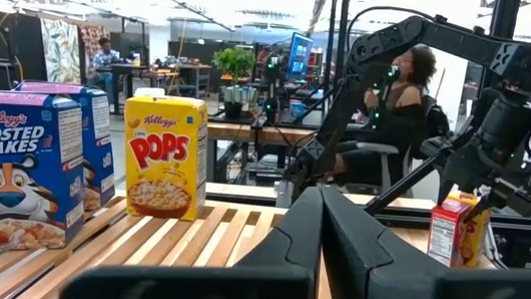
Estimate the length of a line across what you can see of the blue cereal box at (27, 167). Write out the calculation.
Actual size ≈ 12.6 cm
Edge pixels: (27, 94), (27, 248)
Apparent size = 248 - 94 = 154 px
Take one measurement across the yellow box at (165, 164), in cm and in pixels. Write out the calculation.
Actual size ≈ 12.3 cm
Edge pixels: (165, 96), (165, 217)
Apparent size = 217 - 96 = 121 px
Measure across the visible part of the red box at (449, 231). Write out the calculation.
Actual size ≈ 5.3 cm
Edge pixels: (430, 229), (463, 234)
Apparent size = √((463 - 430)² + (234 - 229)²) = 33 px
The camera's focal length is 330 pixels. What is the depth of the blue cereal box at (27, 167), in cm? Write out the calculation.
Distance = focal length · actual size / apparent size = 330 · 12.6 / 154 = 27.0 cm
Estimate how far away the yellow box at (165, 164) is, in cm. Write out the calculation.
Distance = focal length · actual size / apparent size = 330 · 12.3 / 121 = 33.5 cm
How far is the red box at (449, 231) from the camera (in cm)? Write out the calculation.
Distance = focal length · actual size / apparent size = 330 · 5.3 / 33 = 53.0 cm
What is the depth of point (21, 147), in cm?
24.4
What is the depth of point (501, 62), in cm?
44.8
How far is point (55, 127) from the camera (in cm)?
24.7
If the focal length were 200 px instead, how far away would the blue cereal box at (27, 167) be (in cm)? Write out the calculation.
Distance = focal length · actual size / apparent size = 200 · 12.6 / 154 = 16.4 cm
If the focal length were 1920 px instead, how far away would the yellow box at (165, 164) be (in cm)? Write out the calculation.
Distance = focal length · actual size / apparent size = 1920 · 12.3 / 121 = 195.2 cm
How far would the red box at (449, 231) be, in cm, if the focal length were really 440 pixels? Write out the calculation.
Distance = focal length · actual size / apparent size = 440 · 5.3 / 33 = 70.7 cm
